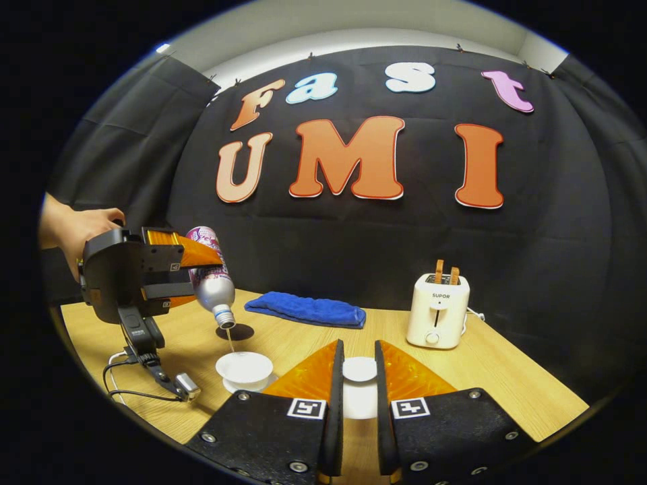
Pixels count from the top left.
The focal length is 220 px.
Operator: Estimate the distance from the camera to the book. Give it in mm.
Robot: not in the image
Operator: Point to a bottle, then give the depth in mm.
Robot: column 211, row 283, 277 mm
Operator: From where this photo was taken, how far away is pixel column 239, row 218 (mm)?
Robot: 821 mm
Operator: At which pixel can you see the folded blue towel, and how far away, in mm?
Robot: column 306, row 309, 601 mm
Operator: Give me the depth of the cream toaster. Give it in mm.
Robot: 348 mm
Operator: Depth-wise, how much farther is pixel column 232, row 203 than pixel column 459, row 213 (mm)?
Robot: 344 mm
